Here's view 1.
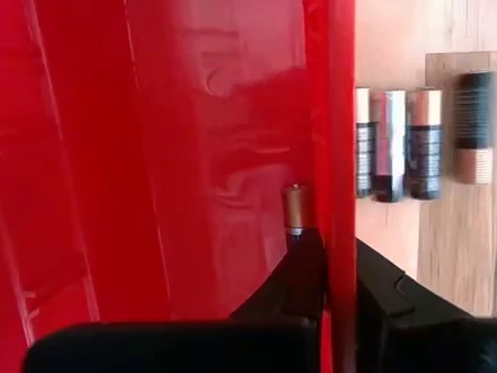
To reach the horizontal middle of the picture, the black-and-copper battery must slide left.
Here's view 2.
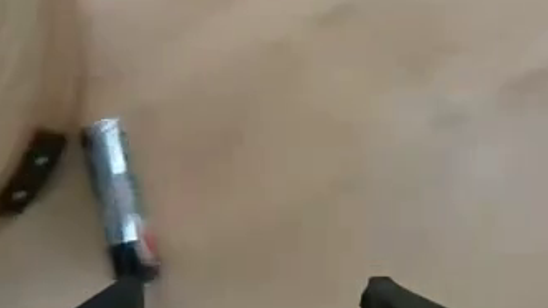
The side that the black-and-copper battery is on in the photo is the left.
